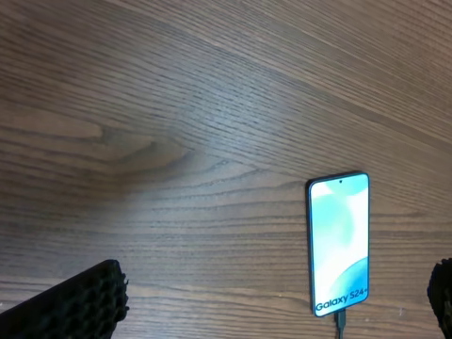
Along the gripper's pointing direction, the phone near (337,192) lies ahead of the fingertips by 20 centimetres.
To center on the phone, the arm must translate right.
